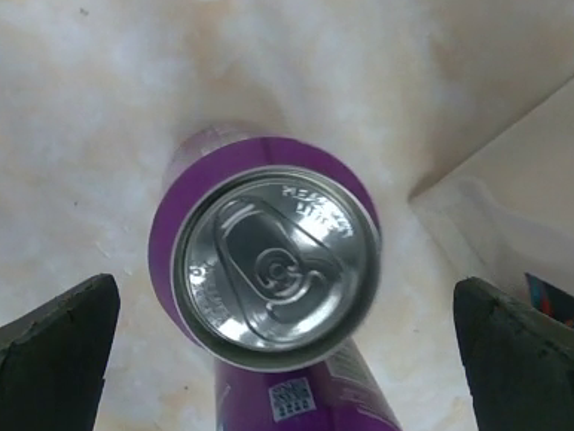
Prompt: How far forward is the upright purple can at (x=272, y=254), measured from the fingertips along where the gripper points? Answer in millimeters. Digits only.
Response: 6

